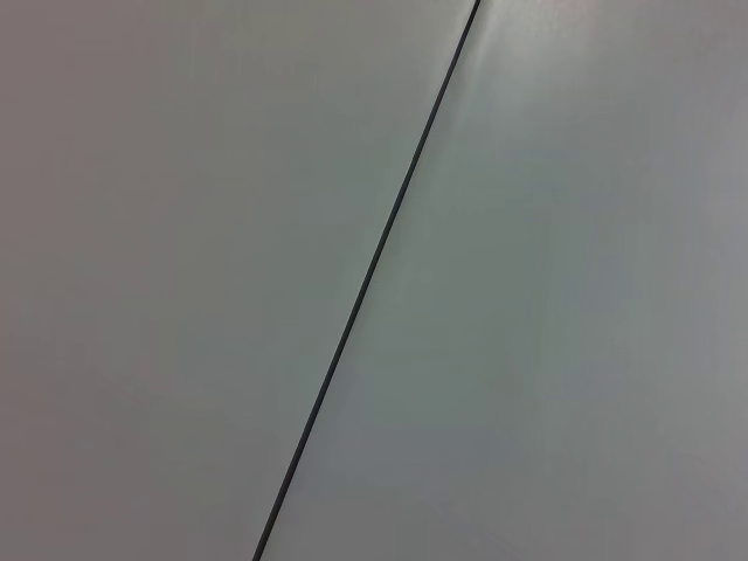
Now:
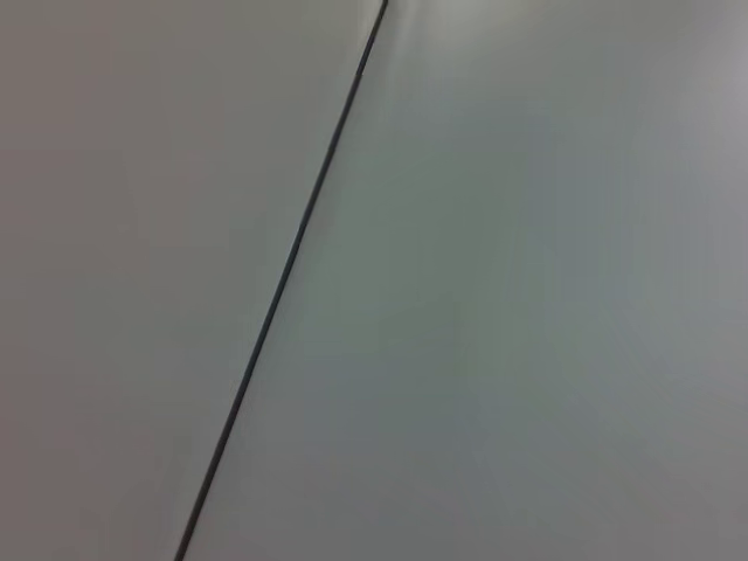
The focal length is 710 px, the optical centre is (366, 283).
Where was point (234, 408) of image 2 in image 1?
[304, 436]
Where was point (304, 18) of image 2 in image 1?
[376, 85]
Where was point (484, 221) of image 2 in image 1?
[538, 271]
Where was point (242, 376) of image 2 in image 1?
[312, 408]
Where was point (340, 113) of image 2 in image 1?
[406, 169]
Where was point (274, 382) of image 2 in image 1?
[340, 414]
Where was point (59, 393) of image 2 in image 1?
[158, 416]
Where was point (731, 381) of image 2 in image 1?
out of view
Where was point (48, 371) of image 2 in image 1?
[150, 397]
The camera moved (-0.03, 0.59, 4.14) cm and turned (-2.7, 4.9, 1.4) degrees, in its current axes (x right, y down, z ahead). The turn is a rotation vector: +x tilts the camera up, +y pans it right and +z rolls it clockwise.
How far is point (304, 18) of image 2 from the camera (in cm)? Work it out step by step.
Same point in image 1: (376, 85)
Lens distortion: small
With the camera's turn undone = (376, 85) rotated by (2.7, -4.9, -1.4) degrees = (310, 48)
Shift in y = 48 − 18 = 30 px
Pixels from centre = 48 − 283 = -235 px
Depth = (focal length × move down − pixels from centre × move ahead) / shift = (710 × 0.59 − (-235) × 4.14) / 30 = (418.9 − (-972.9)) / 30 = 1391.8 / 30 = 46.4 cm
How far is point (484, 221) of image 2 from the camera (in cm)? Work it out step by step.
Same point in image 1: (538, 271)
Lens distortion: small
With the camera's turn undone = (538, 271) rotated by (2.7, -4.9, -1.4) degrees = (474, 235)
Shift in y = 235 − 221 = 14 px
Pixels from centre = 235 − 283 = -48 px
Depth = (focal length × move down − pixels from centre × move ahead) / shift = (710 × 0.59 − (-48) × 4.14) / 14 = (418.9 − (-198.72)) / 14 = 617.62 / 14 = 44.1 cm
